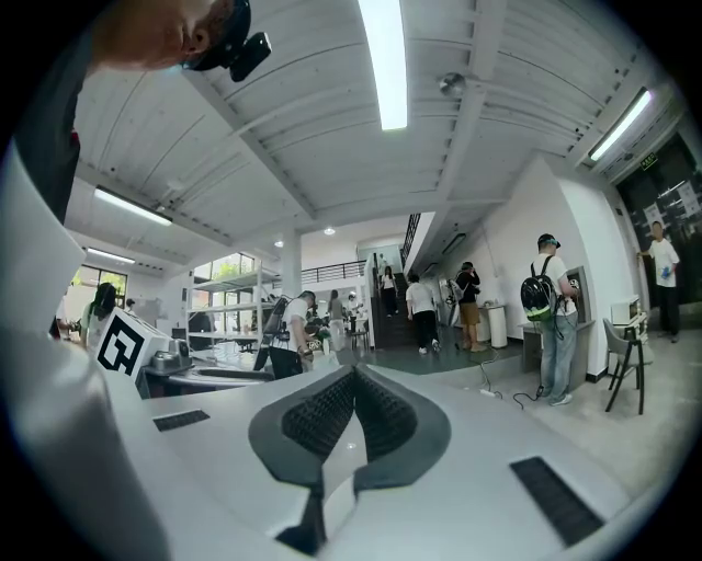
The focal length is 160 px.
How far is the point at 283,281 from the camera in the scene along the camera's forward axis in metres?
2.653

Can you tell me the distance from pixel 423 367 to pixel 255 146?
12.139 feet

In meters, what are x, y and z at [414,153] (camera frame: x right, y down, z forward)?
(0.740, -1.617, 1.713)

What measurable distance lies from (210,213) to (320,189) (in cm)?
201.9

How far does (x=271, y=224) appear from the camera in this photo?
2.930m

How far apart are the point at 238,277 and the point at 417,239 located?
4.379 meters

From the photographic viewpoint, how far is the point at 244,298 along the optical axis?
7978 millimetres

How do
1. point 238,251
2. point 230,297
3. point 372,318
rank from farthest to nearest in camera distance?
point 230,297 > point 372,318 > point 238,251

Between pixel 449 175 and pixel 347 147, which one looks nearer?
pixel 347 147

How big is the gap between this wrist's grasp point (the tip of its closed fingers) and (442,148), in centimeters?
253.5

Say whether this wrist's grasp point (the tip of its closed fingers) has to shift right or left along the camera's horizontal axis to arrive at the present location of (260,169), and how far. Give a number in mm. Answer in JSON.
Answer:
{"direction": "left", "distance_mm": 1065}

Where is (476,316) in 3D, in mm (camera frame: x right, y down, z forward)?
(2349, 653, 2763)

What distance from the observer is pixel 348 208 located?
2.625 metres

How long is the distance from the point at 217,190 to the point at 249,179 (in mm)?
569

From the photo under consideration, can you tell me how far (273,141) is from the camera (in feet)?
4.503

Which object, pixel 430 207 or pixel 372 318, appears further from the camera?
pixel 372 318

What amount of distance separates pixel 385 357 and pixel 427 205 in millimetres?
3049

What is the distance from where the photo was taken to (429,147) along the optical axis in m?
1.598

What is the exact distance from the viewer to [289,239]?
2.759 m

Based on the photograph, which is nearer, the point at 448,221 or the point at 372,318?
the point at 448,221

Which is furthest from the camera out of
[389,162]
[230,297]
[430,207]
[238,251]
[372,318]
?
[230,297]

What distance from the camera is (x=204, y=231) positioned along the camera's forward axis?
8.264ft

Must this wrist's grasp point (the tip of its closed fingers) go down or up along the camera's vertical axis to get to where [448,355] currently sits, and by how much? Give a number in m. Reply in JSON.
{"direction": "down", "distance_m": 1.341}

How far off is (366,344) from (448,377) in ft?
9.523

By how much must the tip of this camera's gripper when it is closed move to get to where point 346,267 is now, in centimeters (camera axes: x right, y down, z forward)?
(-38.4, -68.2, 704.3)

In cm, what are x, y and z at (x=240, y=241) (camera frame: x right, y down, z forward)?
(-246.2, -88.1, 311.2)

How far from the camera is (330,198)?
247.8 cm
